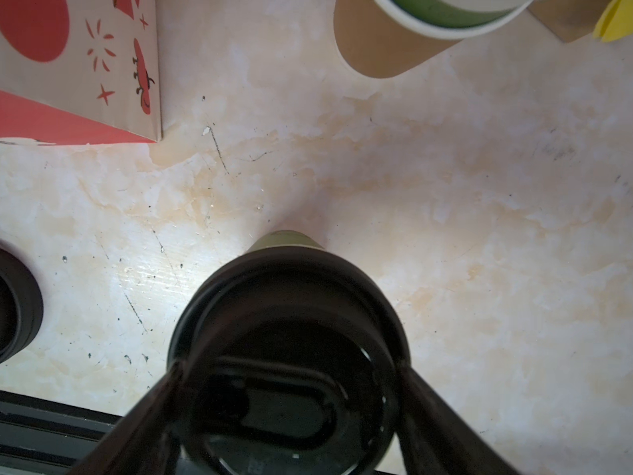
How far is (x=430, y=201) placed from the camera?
0.728 feet

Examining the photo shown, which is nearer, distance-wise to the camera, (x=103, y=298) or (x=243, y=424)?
(x=243, y=424)

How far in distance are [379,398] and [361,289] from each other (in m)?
0.03

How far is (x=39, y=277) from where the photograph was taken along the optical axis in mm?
189

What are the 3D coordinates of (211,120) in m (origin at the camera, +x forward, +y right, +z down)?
(0.186, -0.078, -0.081)

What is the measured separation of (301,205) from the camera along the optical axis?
208mm

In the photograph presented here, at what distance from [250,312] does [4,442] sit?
1.032 ft

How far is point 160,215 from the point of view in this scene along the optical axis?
194 mm

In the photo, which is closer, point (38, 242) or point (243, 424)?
point (243, 424)

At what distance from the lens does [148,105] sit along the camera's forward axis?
6.33 inches

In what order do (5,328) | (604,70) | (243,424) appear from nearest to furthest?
(243,424) < (5,328) < (604,70)

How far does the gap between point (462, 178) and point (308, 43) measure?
0.495 ft

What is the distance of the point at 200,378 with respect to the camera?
0.246 feet

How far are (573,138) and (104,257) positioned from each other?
1.232ft

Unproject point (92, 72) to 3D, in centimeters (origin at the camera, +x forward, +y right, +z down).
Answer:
(10.8, -10.2, -7.0)

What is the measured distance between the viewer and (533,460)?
0.28 metres

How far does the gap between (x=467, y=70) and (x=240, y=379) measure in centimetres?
24.1

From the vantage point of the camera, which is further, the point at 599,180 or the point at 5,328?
the point at 599,180

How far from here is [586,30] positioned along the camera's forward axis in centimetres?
20.2

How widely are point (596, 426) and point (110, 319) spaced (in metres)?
0.44

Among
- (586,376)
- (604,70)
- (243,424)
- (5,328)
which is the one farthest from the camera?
(586,376)

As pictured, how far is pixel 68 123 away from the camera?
0.362ft

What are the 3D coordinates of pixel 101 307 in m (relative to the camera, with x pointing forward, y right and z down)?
(0.201, -0.173, 0.052)
